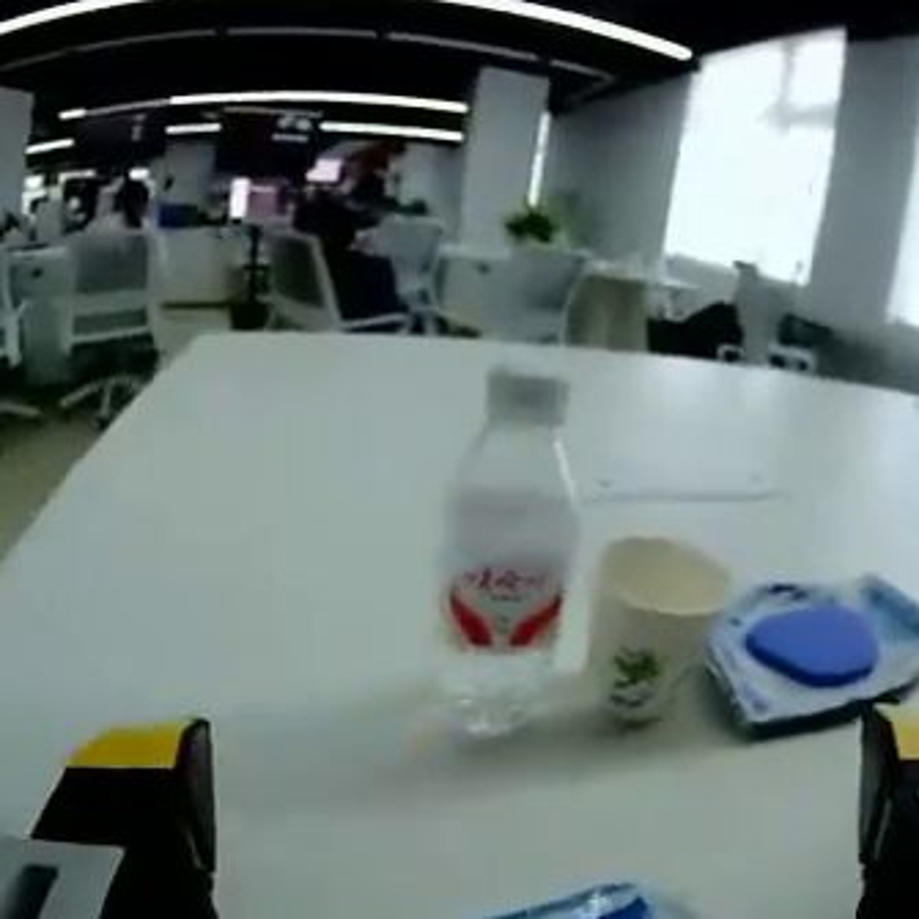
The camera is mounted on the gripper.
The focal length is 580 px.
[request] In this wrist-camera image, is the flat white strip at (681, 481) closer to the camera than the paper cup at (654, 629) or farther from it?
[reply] Farther.
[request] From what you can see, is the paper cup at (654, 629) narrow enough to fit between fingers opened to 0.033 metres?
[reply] Nope.
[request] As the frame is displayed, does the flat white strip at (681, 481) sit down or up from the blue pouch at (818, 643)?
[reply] Up.
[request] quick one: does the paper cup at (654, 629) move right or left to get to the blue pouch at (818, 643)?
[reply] Right.
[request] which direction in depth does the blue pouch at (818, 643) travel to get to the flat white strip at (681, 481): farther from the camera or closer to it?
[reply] Farther.
